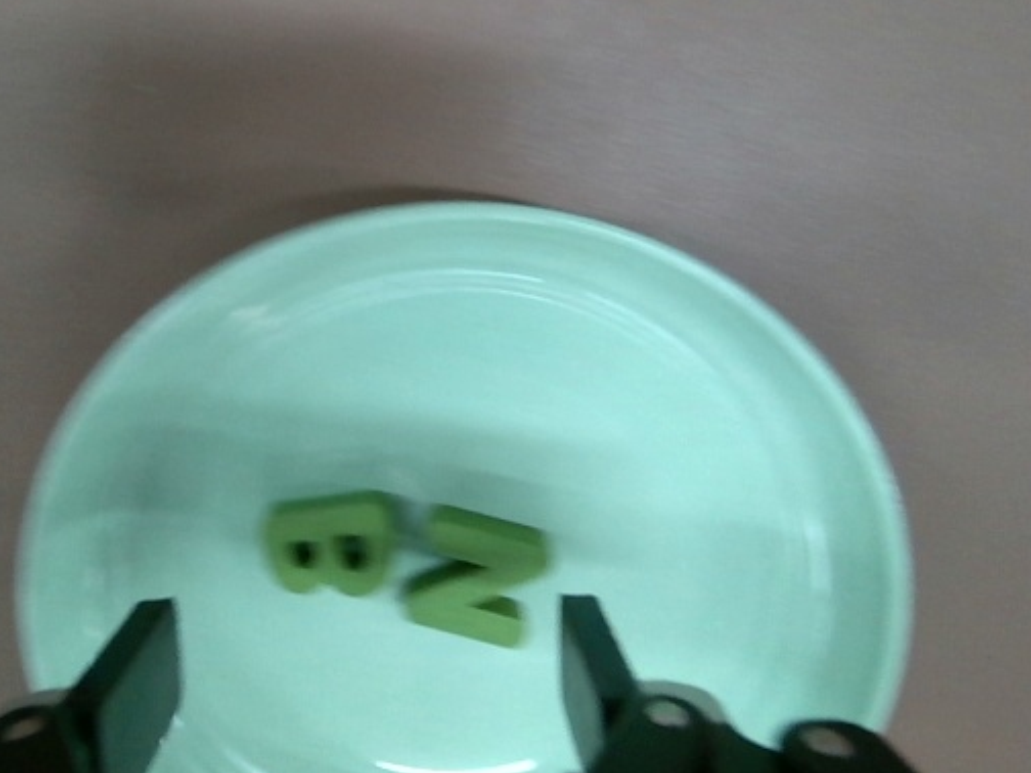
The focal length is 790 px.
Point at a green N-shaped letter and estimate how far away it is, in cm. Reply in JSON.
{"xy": [453, 598], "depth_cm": 19.0}
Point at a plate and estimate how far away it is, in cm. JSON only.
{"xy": [541, 371], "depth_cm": 18.3}
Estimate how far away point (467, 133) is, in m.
0.17
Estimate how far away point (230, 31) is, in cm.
17.1
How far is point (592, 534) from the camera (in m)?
0.19
